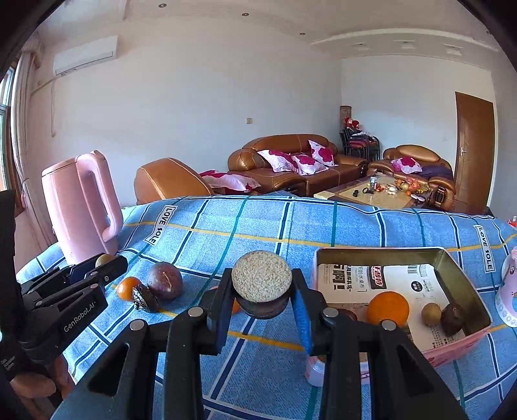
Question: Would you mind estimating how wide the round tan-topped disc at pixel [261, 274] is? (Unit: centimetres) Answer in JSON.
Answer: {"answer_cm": 3.1}

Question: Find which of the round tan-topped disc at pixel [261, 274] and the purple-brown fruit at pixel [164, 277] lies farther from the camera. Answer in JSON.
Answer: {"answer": "purple-brown fruit"}

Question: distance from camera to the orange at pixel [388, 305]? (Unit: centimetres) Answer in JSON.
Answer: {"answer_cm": 14.9}

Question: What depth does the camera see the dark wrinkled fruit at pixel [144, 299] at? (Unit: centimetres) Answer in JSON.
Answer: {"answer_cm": 18.7}

